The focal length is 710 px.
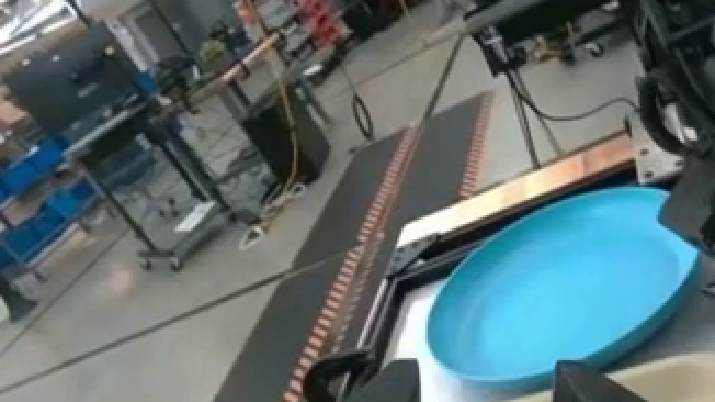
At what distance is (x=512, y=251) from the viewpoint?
28.19 inches

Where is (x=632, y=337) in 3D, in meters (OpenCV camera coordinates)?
(0.198, 0.097, 0.488)

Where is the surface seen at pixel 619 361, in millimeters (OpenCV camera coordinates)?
(194, 118, 502)

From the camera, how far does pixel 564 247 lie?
676mm

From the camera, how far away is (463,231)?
0.82 m

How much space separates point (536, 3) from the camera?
107.9 centimetres

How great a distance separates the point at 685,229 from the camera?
16.73 inches

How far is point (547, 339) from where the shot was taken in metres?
0.57

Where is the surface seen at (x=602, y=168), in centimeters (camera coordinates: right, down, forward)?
(26.4, -3.6, 75.0)

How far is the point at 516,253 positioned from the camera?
714 millimetres

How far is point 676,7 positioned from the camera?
37.2 centimetres

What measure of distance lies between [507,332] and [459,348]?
4.8 cm

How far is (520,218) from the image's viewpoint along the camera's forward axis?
720 millimetres
